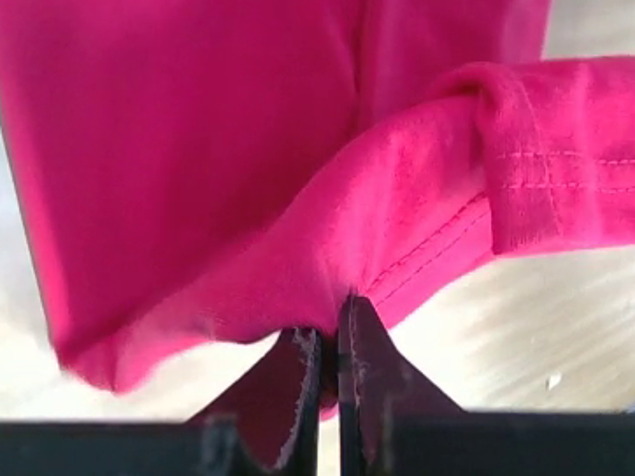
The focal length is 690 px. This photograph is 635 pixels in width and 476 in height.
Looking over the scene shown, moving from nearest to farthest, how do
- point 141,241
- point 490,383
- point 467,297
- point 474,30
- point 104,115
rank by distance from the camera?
point 104,115, point 141,241, point 474,30, point 467,297, point 490,383

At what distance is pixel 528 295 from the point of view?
37.3cm

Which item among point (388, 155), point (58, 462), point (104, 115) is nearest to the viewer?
point (58, 462)

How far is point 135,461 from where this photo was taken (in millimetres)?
34

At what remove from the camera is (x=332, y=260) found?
135 millimetres

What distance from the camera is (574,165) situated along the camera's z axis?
0.155 m

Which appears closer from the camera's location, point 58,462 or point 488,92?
point 58,462

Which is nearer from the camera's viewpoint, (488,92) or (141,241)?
(488,92)

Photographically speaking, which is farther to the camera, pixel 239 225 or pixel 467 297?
pixel 467 297

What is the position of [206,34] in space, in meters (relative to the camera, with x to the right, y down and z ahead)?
(-0.032, -0.059, 0.201)

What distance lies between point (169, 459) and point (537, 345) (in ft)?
1.319

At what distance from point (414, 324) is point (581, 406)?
229 mm

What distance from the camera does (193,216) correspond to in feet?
0.749

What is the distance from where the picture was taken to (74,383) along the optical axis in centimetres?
23.9

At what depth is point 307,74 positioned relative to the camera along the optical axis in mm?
226

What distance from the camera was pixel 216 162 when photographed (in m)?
0.224

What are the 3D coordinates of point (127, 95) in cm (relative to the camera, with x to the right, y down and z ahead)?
(-5.4, -4.0, 19.7)

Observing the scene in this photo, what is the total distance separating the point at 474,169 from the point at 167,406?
16.4 cm

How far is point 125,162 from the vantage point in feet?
0.677

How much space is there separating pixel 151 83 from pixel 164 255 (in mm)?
59

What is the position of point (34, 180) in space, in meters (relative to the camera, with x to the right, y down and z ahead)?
(-0.078, -0.016, 0.194)

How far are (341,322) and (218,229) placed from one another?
0.117m
